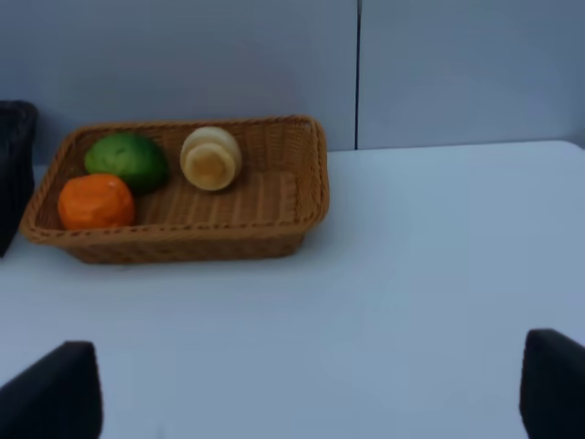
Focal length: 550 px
- Which has more distance from the camera: the point at 420,161 or the light basket at 184,241?
- the point at 420,161
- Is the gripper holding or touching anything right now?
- No, the gripper isn't holding or touching anything.
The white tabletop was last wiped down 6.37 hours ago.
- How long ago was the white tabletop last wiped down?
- The white tabletop was last wiped down 6.37 hours ago.
- Which is more close to camera, the point at 374,324 or the point at 104,265?
- the point at 374,324
- Where along the depth axis is the point at 37,331, counting from the camera?
- 0.520 m
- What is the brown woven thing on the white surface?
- Basket
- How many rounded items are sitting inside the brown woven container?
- Three
- What depth would a depth sensor at the camera report for the point at 362,144?
- 0.709 m
